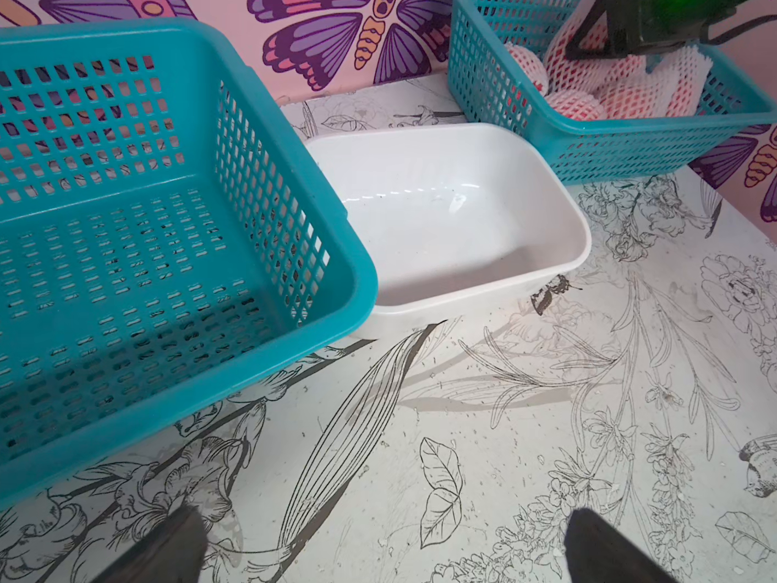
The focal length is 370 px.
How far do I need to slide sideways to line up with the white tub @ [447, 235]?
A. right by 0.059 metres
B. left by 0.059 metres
A.
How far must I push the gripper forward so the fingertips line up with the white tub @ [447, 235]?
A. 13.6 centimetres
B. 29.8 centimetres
B.
